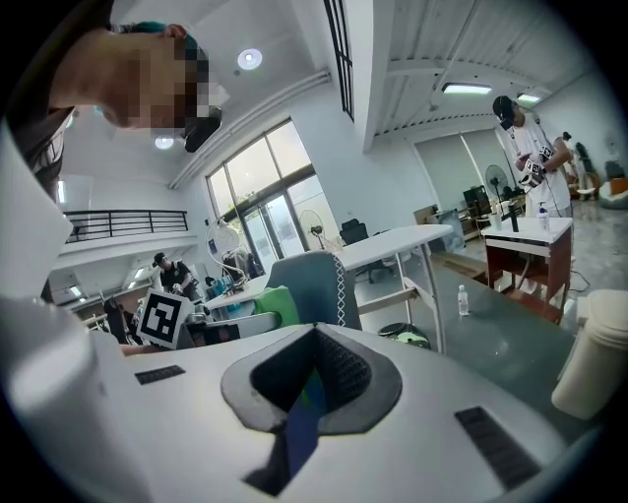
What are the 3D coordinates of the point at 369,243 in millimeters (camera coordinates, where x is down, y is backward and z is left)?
(-40, -728, -282)

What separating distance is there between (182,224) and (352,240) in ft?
17.77

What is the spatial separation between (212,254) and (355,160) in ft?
15.73

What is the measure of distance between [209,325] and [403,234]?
2.266ft

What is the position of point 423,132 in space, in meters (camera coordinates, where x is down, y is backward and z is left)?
(-2.816, -2.461, -2.588)

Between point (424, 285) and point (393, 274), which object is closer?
point (424, 285)

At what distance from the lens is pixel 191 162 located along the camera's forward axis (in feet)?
11.29

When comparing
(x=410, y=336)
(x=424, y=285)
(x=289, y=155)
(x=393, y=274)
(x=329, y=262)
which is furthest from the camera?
(x=289, y=155)

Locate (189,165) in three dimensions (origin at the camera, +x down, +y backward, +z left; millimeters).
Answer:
(-2698, -3508, 3937)

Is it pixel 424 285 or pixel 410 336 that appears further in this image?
pixel 424 285

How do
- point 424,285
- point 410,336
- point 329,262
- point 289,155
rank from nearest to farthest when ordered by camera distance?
point 329,262, point 410,336, point 424,285, point 289,155

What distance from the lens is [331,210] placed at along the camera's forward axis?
330.9cm

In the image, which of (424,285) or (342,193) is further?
(342,193)

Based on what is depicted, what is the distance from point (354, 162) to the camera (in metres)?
3.01

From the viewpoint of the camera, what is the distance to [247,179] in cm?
395.8

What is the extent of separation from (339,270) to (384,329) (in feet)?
2.74

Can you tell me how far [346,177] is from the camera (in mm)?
3107

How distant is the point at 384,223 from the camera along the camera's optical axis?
306.1 centimetres

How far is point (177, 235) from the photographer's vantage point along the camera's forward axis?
361.8 cm

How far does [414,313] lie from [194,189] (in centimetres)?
631.2

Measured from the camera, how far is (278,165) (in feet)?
12.12

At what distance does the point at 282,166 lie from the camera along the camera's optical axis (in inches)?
144.82

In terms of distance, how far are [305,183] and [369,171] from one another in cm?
158.0
